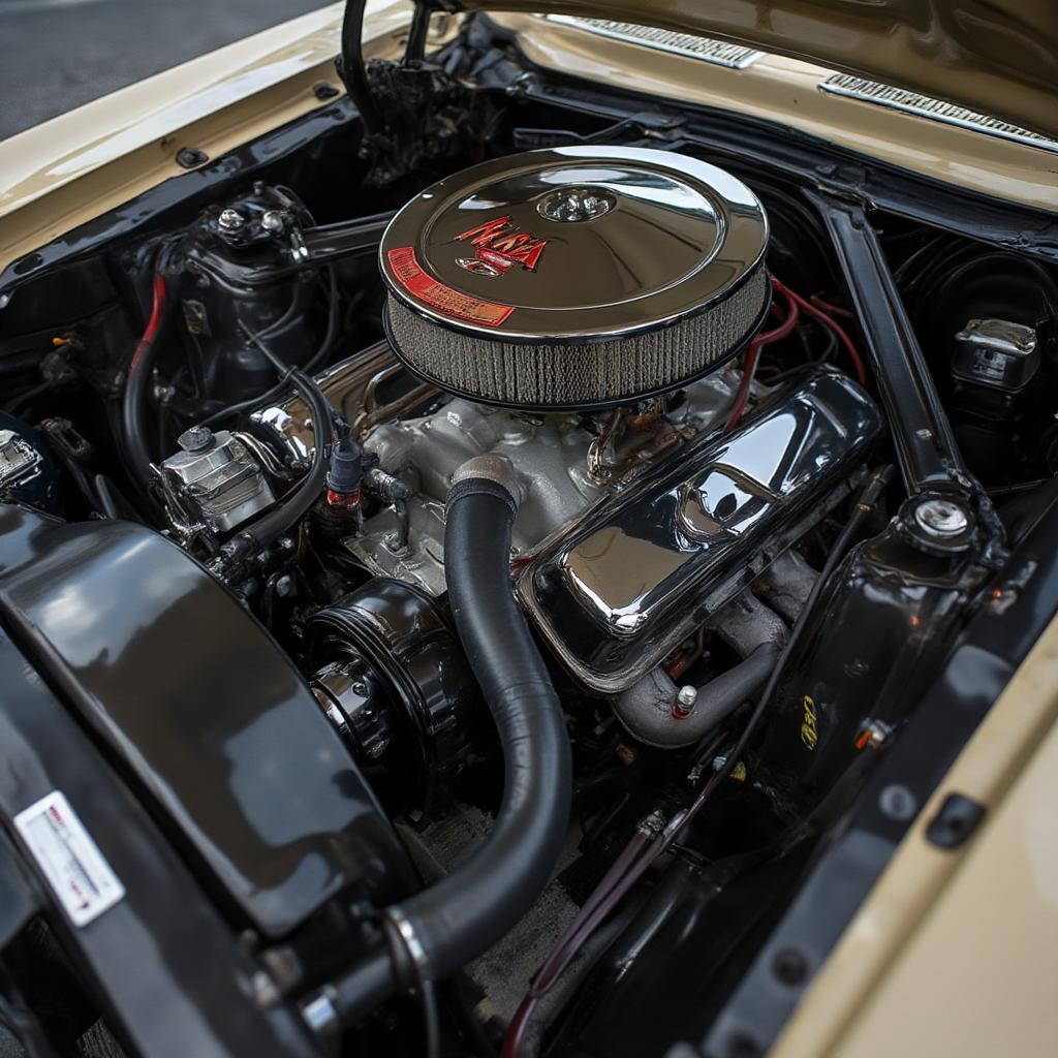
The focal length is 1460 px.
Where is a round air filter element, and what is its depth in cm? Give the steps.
Location: (577, 277)
Opposite edges: (390, 297), (760, 258)
Size in the image = sqrt((760 - 390)^2 + (297 - 258)^2) = 372 px
Real size ≈ 32.9 cm
Depth = focal length * real size / size in the image = 1460 * 32.9 / 372 = 129.1 cm
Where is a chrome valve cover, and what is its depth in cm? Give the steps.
Location: (696, 532)
Opposite edges: (550, 644), (868, 399)
Size in the image = sqrt((868 - 550)^2 + (644 - 399)^2) = 401 px
Real size ≈ 35.4 cm
Depth = focal length * real size / size in the image = 1460 * 35.4 / 401 = 128.9 cm
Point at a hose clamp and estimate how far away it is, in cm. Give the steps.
Location: (407, 943)
Opposite edges: (390, 908), (425, 979)
Size in the image = sqrt((425 - 390)^2 + (979 - 908)^2) = 79 px
Real size ≈ 5.4 cm
Depth = focal length * real size / size in the image = 1460 * 5.4 / 79 = 99.8 cm
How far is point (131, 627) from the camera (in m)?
1.11
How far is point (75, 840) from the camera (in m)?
1.03
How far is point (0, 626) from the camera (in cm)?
113.0
